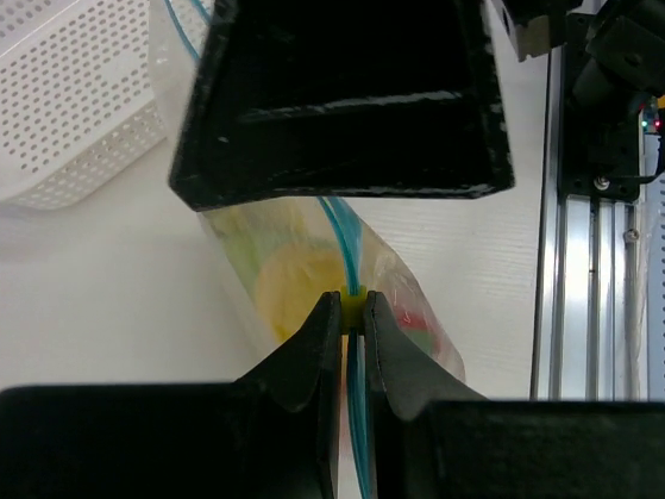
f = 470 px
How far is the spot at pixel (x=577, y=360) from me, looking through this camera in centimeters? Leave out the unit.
37.4
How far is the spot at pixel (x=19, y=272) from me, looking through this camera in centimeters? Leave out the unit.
42.2
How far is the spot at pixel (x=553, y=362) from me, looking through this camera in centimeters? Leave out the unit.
37.5
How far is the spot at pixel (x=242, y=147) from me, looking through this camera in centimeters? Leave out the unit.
10.0
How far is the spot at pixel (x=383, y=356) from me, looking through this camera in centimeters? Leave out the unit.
9.3
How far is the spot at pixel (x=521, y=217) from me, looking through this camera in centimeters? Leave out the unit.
41.0
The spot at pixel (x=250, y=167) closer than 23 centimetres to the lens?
Yes
